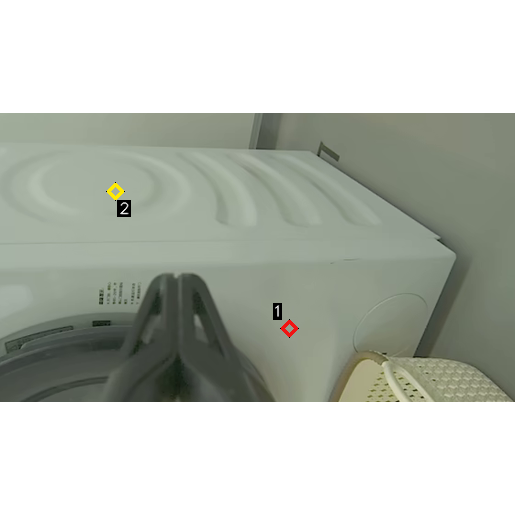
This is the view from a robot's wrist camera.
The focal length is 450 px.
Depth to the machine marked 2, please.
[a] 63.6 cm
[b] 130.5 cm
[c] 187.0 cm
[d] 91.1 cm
[a] 63.6 cm
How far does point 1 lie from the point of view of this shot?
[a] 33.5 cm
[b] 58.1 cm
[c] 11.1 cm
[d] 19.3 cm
[b] 58.1 cm
